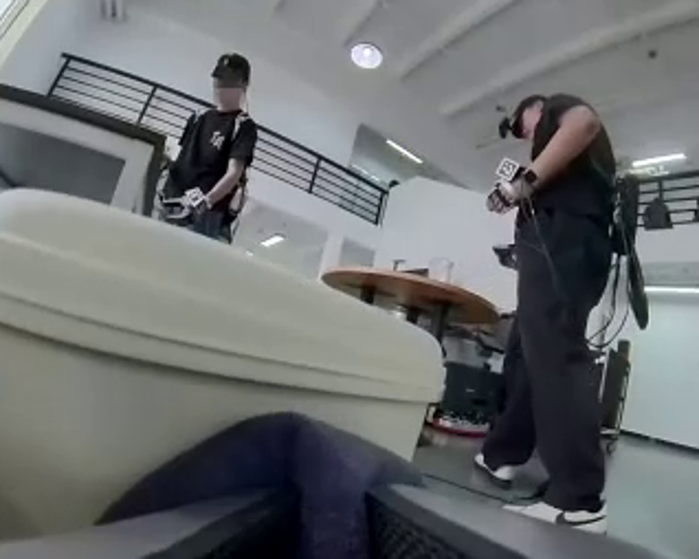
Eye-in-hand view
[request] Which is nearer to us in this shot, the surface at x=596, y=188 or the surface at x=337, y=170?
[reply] The surface at x=596, y=188
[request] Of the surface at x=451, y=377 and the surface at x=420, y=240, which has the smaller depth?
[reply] The surface at x=451, y=377
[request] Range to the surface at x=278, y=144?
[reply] About 567 cm
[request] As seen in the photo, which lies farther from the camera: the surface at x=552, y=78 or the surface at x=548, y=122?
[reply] The surface at x=552, y=78
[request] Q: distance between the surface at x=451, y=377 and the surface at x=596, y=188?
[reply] About 147 cm
